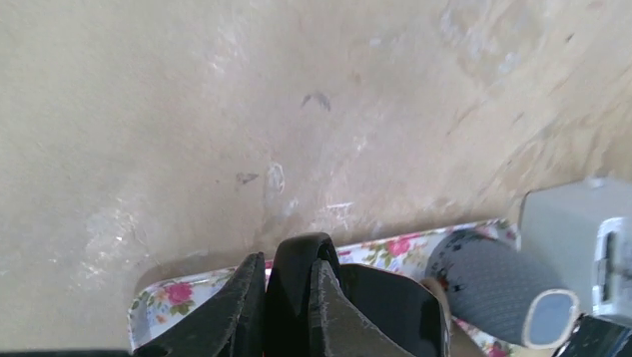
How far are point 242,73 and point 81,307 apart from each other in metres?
0.18

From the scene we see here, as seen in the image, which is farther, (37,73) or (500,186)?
(500,186)

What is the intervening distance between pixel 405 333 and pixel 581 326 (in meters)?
0.35

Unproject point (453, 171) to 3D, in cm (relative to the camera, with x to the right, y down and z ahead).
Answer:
(10.5, -0.6, 33.0)

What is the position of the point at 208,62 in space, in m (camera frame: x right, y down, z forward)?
(-0.065, -0.070, 0.261)

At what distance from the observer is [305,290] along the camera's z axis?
0.392 ft

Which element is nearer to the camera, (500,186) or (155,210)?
(155,210)

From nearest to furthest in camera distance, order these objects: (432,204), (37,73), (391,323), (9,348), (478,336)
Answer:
1. (391,323)
2. (37,73)
3. (9,348)
4. (432,204)
5. (478,336)

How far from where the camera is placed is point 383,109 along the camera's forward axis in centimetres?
30.2

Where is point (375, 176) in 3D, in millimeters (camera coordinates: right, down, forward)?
(43, -2, 310)

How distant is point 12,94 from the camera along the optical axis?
0.23 metres

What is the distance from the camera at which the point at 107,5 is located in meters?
0.24

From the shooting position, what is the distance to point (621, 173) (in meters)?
0.39

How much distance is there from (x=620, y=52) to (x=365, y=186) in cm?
24.9

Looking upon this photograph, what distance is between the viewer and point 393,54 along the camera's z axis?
29.7 centimetres

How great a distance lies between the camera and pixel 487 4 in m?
0.31

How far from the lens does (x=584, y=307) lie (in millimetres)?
324

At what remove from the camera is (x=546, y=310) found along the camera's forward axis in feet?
0.86

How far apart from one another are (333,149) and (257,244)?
3.31 inches

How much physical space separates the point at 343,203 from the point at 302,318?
19.6 cm

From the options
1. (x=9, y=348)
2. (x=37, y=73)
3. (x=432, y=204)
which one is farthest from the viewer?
(x=432, y=204)

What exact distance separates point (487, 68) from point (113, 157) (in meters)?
0.27

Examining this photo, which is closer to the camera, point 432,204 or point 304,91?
point 304,91
